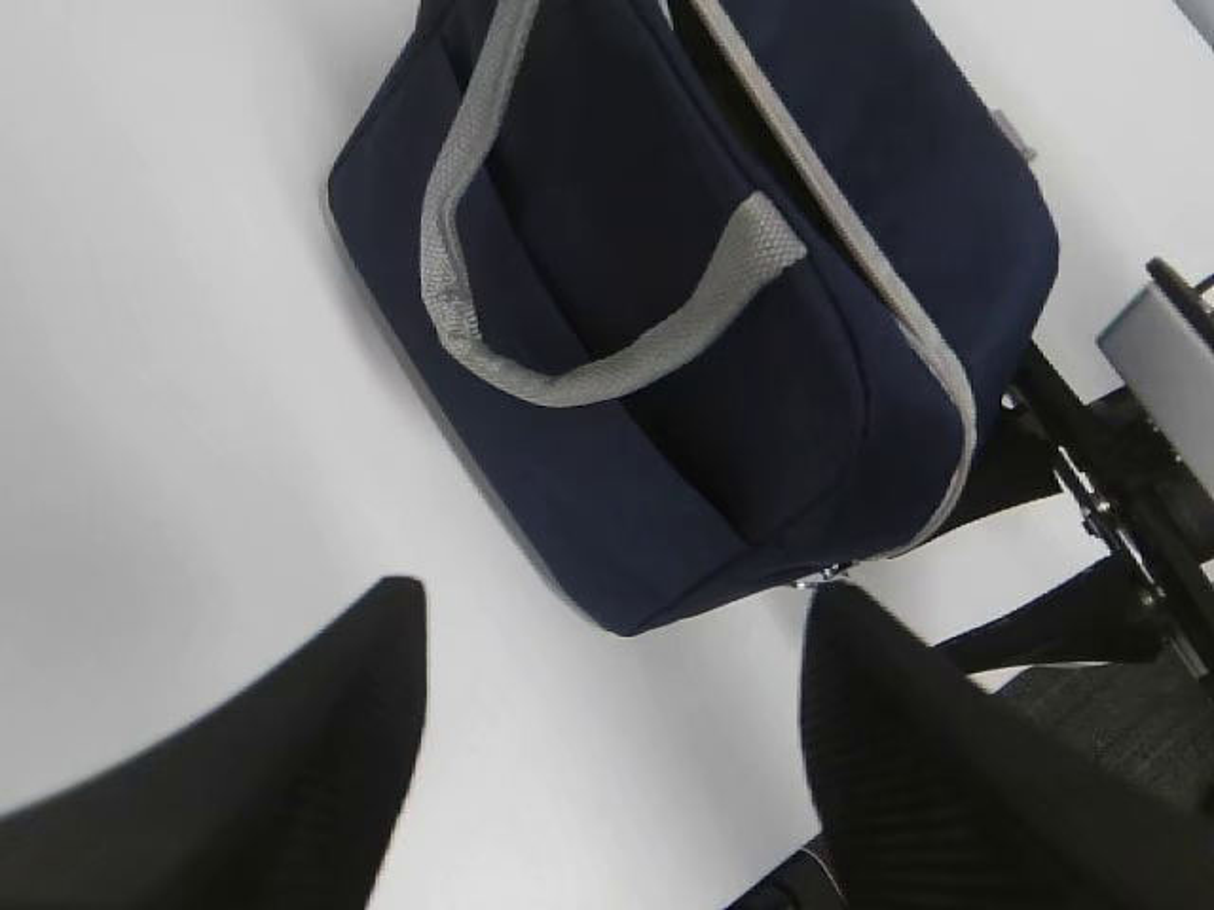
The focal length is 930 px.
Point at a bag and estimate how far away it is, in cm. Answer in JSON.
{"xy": [710, 273], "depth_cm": 24.9}
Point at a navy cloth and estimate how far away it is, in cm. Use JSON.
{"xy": [793, 454], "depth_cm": 26.8}
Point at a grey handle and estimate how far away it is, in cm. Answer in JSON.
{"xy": [755, 247], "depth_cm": 23.5}
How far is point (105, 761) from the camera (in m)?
0.341
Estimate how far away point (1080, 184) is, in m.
0.580
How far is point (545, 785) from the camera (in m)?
0.375
